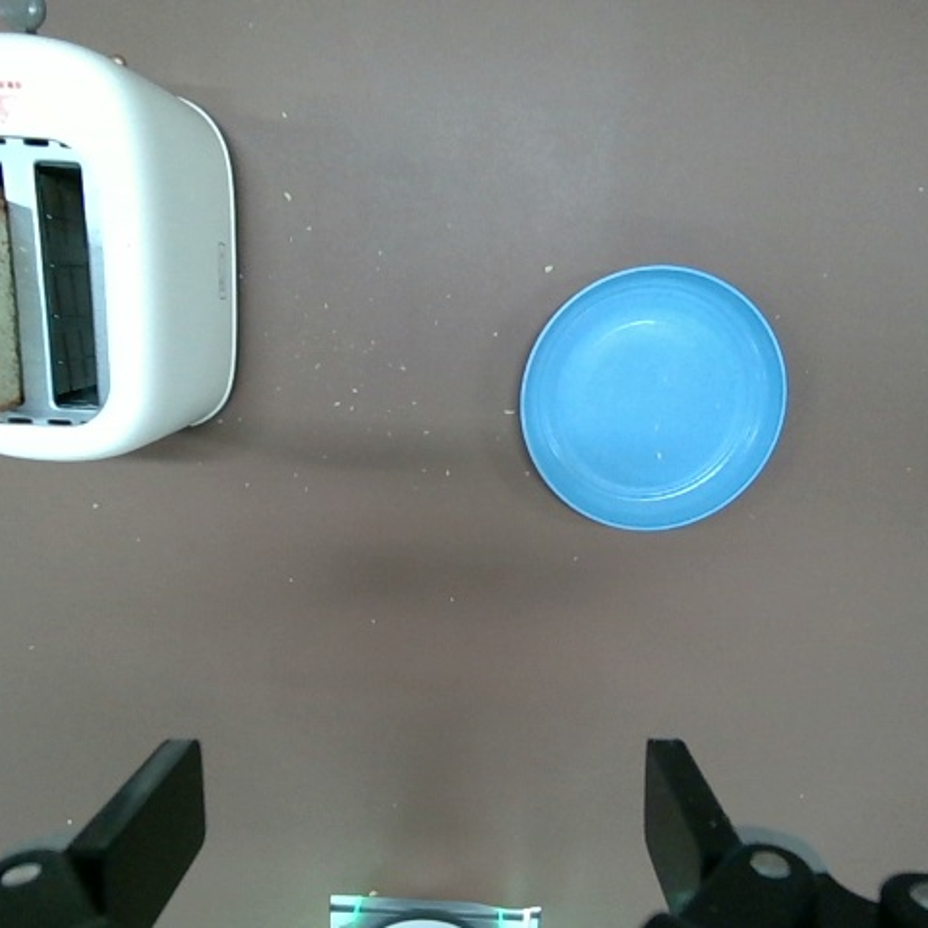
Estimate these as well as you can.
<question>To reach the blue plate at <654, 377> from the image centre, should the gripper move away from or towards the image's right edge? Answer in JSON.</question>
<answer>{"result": "towards"}</answer>
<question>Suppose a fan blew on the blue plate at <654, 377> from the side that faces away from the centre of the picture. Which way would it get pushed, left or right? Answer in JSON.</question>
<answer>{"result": "left"}</answer>
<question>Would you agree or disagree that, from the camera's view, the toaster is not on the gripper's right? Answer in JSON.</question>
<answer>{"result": "agree"}</answer>
